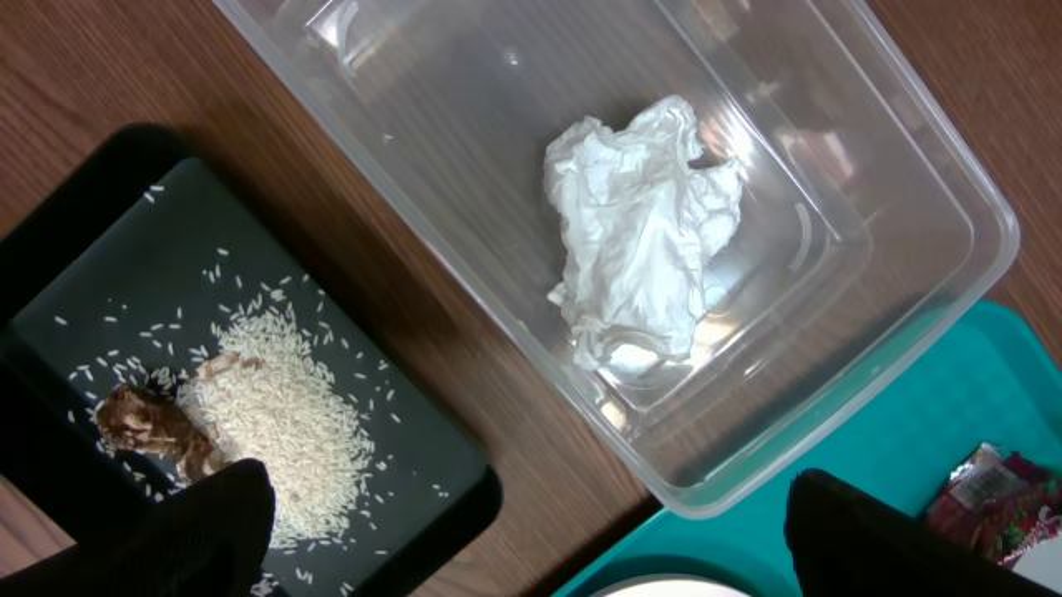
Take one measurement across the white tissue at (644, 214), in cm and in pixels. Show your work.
Actual size ≈ 11.5 cm
Edge pixels: (640, 113), (651, 350)
Size in pixels = √((651 - 640)² + (350 - 113)²) = 237 px
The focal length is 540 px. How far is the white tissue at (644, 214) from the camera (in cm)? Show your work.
Distance = focal length × actual size / size in pixels = 540 × 11.5 / 237 = 26.2 cm
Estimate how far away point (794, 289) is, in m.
0.319
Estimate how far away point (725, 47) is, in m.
0.295
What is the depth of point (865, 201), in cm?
29.1
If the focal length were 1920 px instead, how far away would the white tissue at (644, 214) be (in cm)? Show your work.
Distance = focal length × actual size / size in pixels = 1920 × 11.5 / 237 = 93.2 cm
